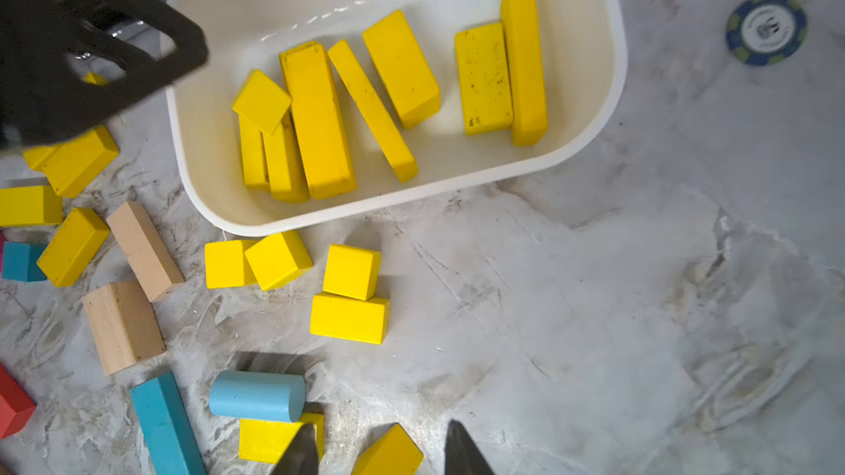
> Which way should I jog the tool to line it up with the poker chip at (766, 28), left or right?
right
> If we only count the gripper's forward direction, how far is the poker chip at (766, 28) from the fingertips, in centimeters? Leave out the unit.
17.6
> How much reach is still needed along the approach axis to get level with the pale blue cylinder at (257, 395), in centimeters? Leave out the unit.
10.2
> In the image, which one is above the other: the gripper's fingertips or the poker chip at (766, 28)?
the poker chip at (766, 28)
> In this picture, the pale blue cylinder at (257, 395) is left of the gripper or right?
left
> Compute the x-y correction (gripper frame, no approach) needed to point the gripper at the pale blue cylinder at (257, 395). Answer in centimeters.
8.7 to the left; 9.9 down
